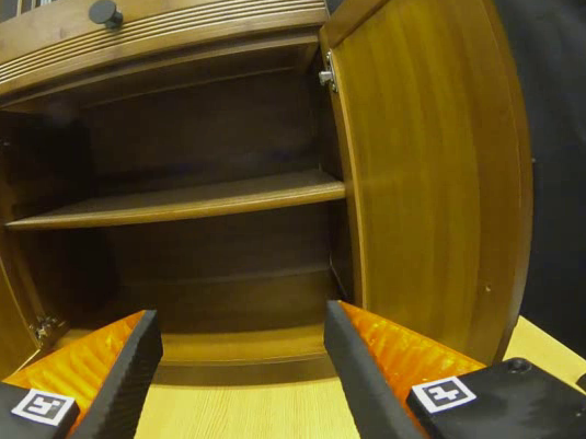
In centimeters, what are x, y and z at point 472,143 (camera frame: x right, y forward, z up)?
(10.1, 17.2, 4.2)

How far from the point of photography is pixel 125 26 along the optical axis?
1.189 feet

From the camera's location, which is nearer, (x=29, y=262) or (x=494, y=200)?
(x=494, y=200)

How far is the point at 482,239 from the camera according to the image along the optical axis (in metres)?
0.180

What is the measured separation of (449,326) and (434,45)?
0.212 meters

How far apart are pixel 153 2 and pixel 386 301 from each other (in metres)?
0.515

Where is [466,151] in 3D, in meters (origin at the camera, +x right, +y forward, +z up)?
(0.101, 0.181, 0.039)

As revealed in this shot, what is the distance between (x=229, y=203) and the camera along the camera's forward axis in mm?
456

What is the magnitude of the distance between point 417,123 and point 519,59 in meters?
0.898

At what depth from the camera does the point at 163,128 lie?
767 millimetres

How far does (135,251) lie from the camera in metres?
0.850

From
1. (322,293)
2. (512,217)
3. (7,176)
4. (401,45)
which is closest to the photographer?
(512,217)

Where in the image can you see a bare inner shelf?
(183, 201)

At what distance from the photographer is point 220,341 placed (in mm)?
590

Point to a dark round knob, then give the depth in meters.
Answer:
[105,13], 0.323 meters

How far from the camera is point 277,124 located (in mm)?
772

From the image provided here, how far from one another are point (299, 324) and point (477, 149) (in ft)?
1.731

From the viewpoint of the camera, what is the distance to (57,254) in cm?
61.0

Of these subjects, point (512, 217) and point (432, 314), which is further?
point (432, 314)

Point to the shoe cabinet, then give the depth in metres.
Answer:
[183, 122], 0.765 metres
